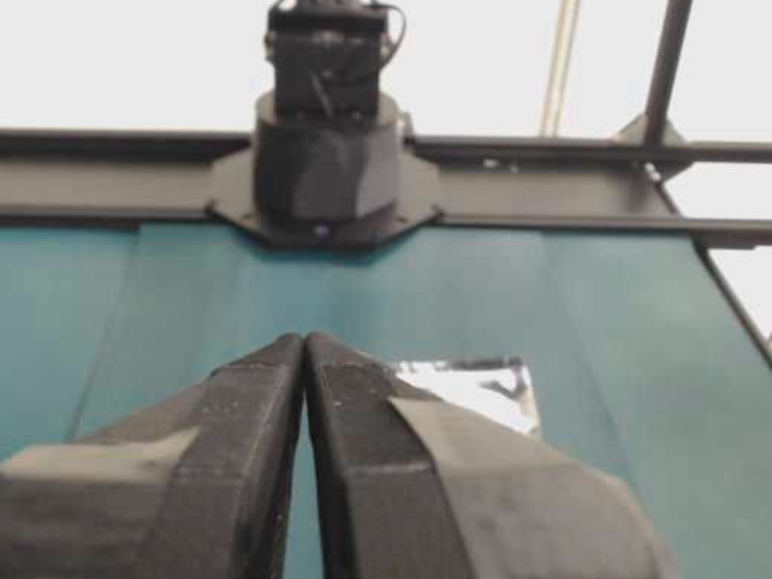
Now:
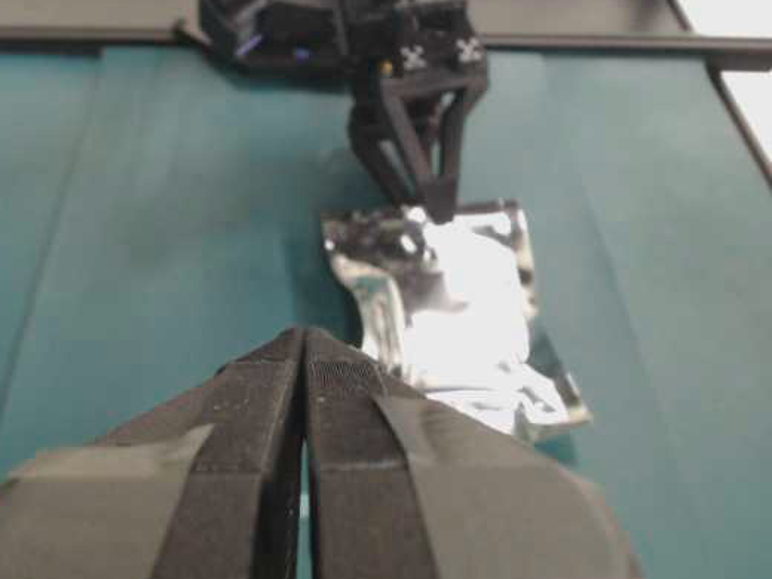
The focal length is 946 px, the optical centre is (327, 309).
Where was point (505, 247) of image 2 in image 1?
[511, 400]
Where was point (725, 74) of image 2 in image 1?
[712, 252]
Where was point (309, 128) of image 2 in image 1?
[328, 295]
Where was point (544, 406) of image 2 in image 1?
hidden
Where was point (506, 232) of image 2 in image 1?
[512, 387]
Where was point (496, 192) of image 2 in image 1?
[502, 353]
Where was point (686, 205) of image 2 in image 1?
[680, 367]
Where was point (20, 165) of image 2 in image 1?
[61, 325]
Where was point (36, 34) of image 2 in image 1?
[81, 212]
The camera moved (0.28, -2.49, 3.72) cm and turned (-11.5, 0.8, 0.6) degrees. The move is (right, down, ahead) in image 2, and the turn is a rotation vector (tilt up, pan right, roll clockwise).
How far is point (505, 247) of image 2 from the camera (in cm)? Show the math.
Same point in image 1: (511, 400)
Lens distortion: small
Without the rotation = (511, 400) rotated by (11.5, -0.8, -0.6) degrees = (497, 208)
Parallax in y = 208 - 247 = -39 px
Pixels from centre = 208 - 309 = -101 px
Depth = (focal length · move down - pixels from centre · move ahead) / parallax = (946 · (-2.49) - (-101) · 3.72) / (-39) = (-2355.54 - (-375.72)) / (-39) = -1979.82 / (-39) = 50.8 cm
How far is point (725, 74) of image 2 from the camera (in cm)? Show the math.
Same point in image 1: (712, 252)
Lens distortion: small
Without the rotation = (712, 252) rotated by (11.5, -0.8, -0.6) degrees = (708, 53)
Parallax in y = 53 - 74 = -21 px
Pixels from centre = 53 - 309 = -256 px
Depth = (focal length · move down - pixels from centre · move ahead) / parallax = (946 · (-2.49) - (-256) · 3.72) / (-21) = (-2355.54 - (-952.32)) / (-21) = -1403.22 / (-21) = 66.8 cm
